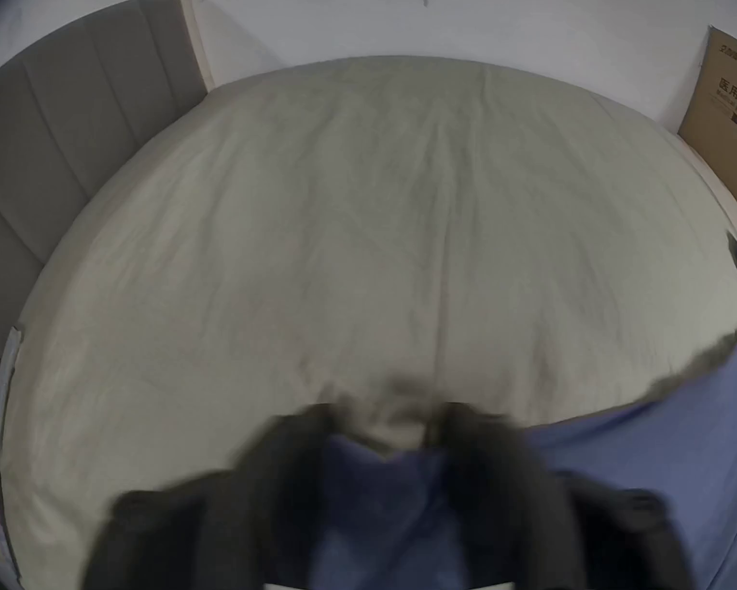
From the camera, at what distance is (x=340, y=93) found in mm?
319

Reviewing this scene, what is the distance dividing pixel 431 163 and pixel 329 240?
10.9 cm

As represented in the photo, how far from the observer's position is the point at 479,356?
11.4 centimetres

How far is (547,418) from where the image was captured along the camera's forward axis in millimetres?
95

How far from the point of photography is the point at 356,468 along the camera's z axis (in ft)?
0.312

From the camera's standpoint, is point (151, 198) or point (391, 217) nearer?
point (391, 217)

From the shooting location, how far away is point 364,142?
224 mm

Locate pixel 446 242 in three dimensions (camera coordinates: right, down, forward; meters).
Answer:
(0.044, -0.030, 0.150)

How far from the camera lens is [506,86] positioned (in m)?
0.339

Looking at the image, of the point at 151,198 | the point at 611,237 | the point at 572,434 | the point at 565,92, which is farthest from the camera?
the point at 565,92

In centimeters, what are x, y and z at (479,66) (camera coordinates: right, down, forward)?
(23.6, -50.5, 43.2)

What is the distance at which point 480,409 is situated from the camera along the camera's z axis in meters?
0.101

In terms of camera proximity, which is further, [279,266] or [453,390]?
[279,266]

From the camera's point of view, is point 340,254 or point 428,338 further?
point 340,254

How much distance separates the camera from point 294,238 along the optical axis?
16.2 cm

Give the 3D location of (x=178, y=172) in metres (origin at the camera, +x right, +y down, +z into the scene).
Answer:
(-0.219, -0.138, 0.247)

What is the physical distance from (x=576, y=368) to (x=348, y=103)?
35.8 cm

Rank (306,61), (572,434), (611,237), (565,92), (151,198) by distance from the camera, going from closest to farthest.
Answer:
(572,434)
(611,237)
(151,198)
(565,92)
(306,61)

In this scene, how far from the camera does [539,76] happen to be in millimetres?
433

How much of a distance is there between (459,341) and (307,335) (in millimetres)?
70

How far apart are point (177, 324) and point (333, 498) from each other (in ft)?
0.411

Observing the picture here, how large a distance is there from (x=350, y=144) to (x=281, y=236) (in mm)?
121
